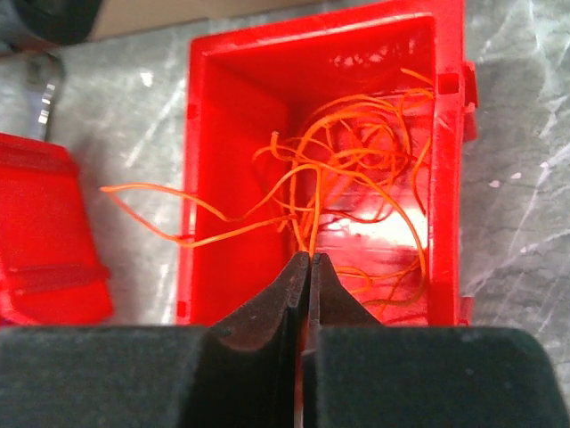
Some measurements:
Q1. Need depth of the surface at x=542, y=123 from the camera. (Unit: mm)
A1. 176

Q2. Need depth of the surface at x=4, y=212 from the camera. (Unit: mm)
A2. 265

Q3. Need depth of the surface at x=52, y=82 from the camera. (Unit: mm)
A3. 355

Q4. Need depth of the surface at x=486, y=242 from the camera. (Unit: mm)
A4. 187

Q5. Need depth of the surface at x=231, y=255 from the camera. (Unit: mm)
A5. 196

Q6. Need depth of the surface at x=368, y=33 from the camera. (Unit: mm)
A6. 145

